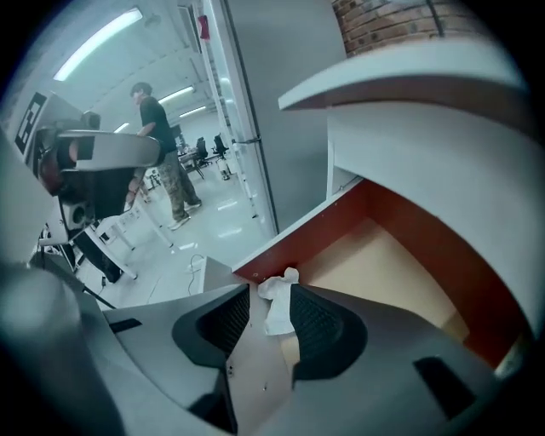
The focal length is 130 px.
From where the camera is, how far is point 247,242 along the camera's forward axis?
104.1cm

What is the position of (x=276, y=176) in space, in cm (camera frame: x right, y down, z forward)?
(2.2, -18.6, 54.0)

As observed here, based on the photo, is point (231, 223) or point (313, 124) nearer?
point (313, 124)

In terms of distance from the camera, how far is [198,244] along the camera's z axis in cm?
108.6

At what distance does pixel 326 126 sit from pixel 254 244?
90.2 cm

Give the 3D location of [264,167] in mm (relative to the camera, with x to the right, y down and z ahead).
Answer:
(-28, -213, 501)

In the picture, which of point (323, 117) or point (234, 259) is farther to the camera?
point (234, 259)

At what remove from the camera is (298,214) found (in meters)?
0.703

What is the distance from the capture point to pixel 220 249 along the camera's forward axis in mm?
1017

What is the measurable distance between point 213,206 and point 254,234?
2.610 ft

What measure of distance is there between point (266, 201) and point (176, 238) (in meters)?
1.176

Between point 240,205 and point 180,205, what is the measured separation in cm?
69.0

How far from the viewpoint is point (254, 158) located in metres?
0.469

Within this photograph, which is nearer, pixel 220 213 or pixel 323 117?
pixel 323 117

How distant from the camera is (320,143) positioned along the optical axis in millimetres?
510

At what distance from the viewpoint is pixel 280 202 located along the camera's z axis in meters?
0.620

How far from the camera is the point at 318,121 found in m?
0.448
